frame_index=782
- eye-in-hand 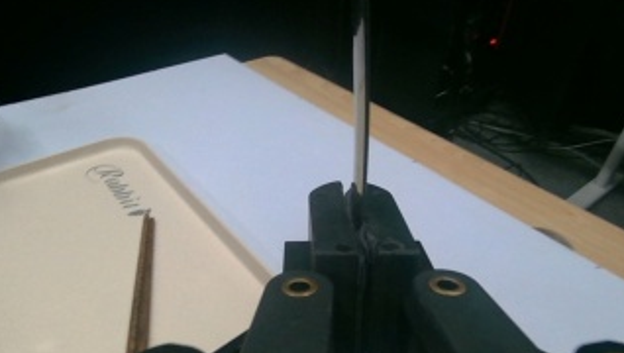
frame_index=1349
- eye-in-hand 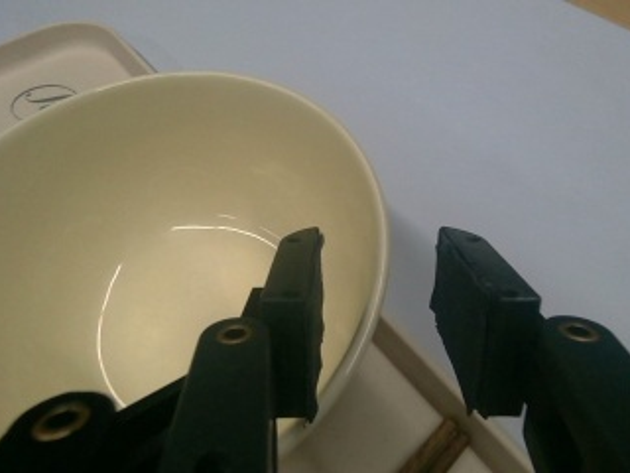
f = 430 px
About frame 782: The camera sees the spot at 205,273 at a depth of 33.0 cm.
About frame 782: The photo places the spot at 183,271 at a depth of 33.1 cm.
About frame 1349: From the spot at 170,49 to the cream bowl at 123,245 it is 14.4 cm.
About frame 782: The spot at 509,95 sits 189.1 cm from the camera.
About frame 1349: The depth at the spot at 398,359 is 14.4 cm.
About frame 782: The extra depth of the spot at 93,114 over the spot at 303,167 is 7.7 cm.
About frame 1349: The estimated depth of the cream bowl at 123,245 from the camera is 16.9 cm.
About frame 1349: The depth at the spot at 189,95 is 14.4 cm.
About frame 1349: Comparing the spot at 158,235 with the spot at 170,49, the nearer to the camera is the spot at 158,235.
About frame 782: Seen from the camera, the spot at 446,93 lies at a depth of 177.9 cm.
